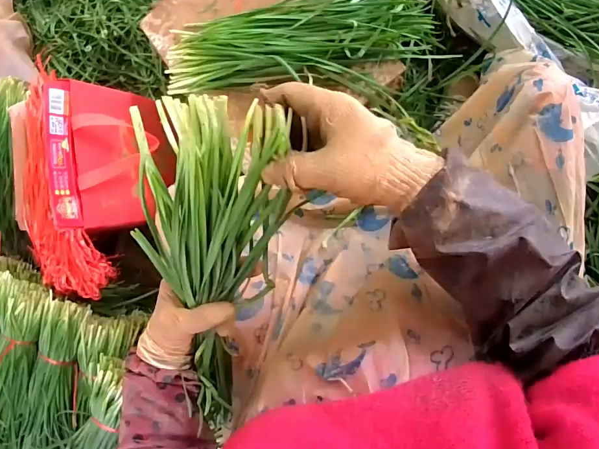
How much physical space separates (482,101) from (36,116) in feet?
2.452

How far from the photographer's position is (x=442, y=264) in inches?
11.56

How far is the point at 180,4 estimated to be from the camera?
0.655 meters

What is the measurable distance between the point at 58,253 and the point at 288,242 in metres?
0.399

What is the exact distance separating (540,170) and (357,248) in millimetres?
249

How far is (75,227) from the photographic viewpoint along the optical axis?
60.1 cm

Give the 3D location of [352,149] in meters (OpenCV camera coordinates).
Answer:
(0.037, -0.050, 0.267)

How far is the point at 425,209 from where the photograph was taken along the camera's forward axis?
0.871 feet

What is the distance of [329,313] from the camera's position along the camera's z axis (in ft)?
1.469

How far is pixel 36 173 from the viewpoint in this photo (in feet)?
1.991

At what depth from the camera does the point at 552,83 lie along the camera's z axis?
0.366 m

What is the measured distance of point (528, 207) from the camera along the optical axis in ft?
0.931

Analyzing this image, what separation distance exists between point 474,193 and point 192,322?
26.8 centimetres

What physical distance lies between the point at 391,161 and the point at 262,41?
42.1cm

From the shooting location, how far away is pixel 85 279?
61.0 centimetres

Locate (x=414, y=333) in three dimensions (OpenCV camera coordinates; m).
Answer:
(0.104, 0.097, 0.333)

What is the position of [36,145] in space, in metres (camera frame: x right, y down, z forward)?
(-0.478, -0.136, 0.602)

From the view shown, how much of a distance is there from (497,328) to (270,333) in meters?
0.280
